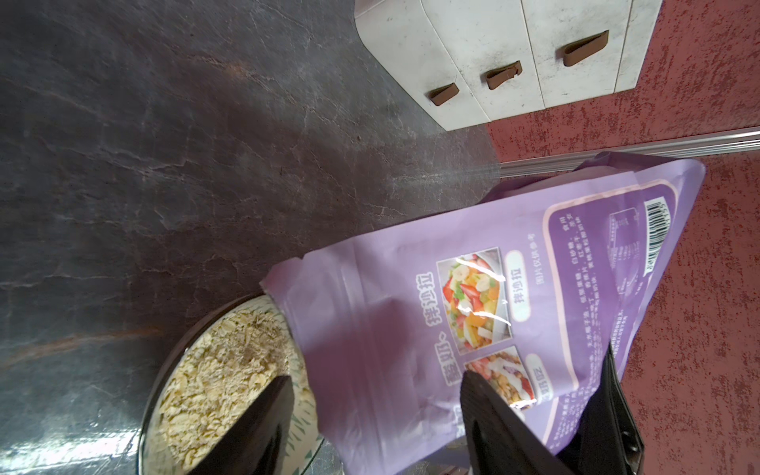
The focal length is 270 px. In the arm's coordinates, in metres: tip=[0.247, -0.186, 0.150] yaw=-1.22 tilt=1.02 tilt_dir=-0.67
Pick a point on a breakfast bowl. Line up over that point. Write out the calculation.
Breakfast bowl: at (300, 424)
Going straight down, the gripper lands at: (347, 374)
Gap right in the picture ~ 0.038 m, after correcting for the viewing angle (in raw pixels, the point is left of the landing spot)
Gap up in the picture ~ -0.069 m
Picture right, in the arm's axes = (cos(yaw), sin(yaw)) = (cos(-1.22), sin(-1.22)) = (0.344, -0.939)
Picture up, in the arm's axes = (-sin(yaw), cos(yaw)) = (0.939, 0.344)
Move = gap right * picture right + gap up * picture up = 0.038 * (0.344, -0.939) + (-0.069) * (0.939, 0.344) = (-0.052, -0.059) m
New position = tip + move = (0.247, -0.186) + (-0.052, -0.059) = (0.195, -0.245) m
Distance to move = sqrt((-0.052)**2 + (-0.059)**2) = 0.079 m
Already lined up (within 0.02 m)? 0.079 >= 0.02, so no
